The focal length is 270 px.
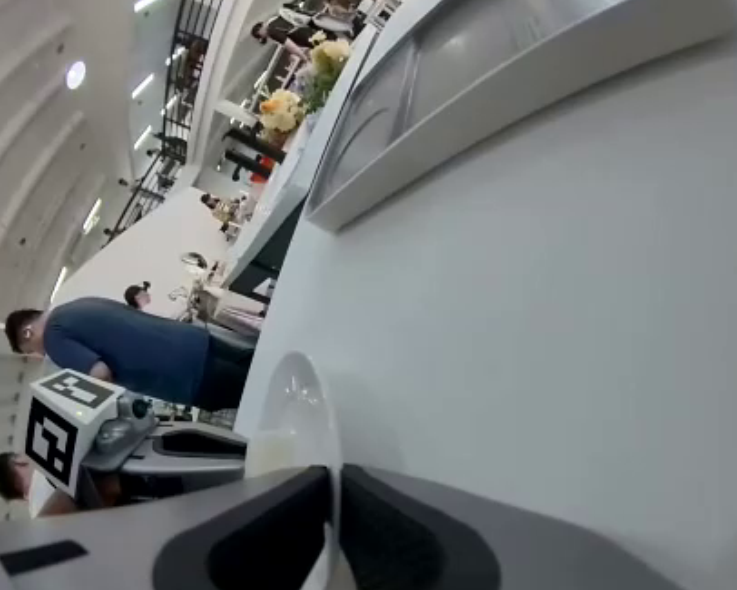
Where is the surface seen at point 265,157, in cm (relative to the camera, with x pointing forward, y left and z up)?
(79.2, 30.8, 44.1)

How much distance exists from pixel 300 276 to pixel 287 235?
0.972ft

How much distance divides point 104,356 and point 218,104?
5941mm

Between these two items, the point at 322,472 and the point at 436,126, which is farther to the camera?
the point at 436,126

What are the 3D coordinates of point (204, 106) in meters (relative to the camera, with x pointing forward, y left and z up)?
(4.497, 3.139, 3.944)

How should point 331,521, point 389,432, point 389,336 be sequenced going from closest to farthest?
point 331,521
point 389,432
point 389,336

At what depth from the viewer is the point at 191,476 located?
143 millimetres

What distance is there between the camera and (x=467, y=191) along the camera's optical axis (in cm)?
13.1

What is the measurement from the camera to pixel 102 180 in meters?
4.265

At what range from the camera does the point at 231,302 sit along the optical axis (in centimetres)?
233.8

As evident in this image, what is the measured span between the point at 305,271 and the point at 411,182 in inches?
6.35

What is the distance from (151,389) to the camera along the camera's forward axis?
0.895 meters

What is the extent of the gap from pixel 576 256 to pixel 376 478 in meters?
0.099

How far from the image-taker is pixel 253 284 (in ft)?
3.042

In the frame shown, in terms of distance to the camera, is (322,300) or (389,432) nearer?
(389,432)

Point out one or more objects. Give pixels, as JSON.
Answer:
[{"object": "plate", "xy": [293, 396]}]

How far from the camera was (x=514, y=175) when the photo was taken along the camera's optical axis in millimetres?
110

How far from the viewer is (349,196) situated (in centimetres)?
19.4
